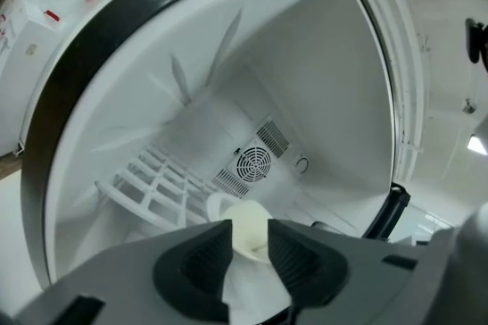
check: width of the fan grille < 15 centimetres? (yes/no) yes
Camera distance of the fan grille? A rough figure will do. approx. 29 centimetres
